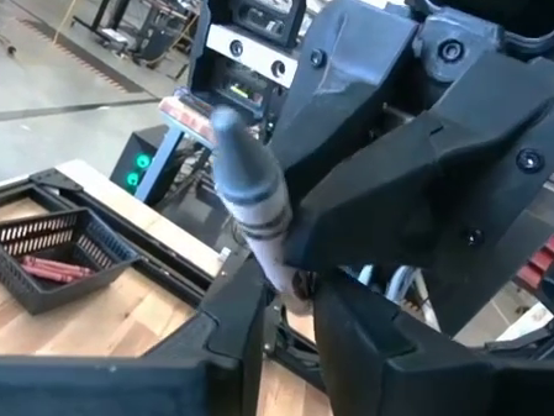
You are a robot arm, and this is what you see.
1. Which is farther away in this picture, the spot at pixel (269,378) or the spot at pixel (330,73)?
the spot at pixel (269,378)
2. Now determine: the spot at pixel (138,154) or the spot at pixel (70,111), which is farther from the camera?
the spot at pixel (70,111)
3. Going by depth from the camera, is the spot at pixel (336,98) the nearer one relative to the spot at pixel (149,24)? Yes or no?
yes
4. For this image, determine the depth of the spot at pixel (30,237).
475 millimetres
